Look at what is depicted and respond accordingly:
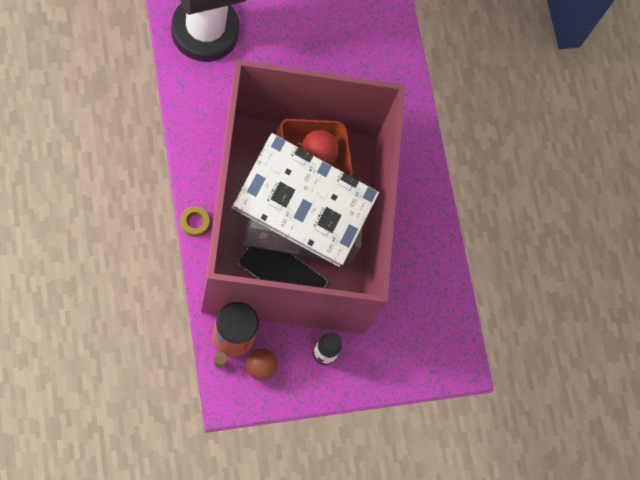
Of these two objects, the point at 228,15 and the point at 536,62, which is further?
the point at 536,62

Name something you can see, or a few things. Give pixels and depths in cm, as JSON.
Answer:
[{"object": "can", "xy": [235, 329], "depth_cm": 212.8}, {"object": "book", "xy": [305, 200], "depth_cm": 214.0}]

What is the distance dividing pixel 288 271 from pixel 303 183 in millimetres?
207

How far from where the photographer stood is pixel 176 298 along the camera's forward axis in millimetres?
3035

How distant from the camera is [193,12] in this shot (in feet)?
7.29

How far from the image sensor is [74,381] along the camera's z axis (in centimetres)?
293.8

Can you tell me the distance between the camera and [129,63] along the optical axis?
10.541ft

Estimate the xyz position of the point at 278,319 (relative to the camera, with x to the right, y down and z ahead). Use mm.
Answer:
(-74, 142, 2234)

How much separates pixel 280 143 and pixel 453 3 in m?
1.41

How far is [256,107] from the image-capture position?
2.32m

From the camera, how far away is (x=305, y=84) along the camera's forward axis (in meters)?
2.21

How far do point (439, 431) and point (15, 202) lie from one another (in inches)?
46.31

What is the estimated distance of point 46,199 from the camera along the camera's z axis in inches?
120.79

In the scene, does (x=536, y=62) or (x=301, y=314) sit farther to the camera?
(x=536, y=62)

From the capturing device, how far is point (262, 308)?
7.138 feet

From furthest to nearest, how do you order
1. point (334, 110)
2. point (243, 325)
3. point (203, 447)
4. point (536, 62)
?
1. point (536, 62)
2. point (203, 447)
3. point (334, 110)
4. point (243, 325)

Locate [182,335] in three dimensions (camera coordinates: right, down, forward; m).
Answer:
(-0.332, 0.230, 3.009)

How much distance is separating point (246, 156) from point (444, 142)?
103.6 cm
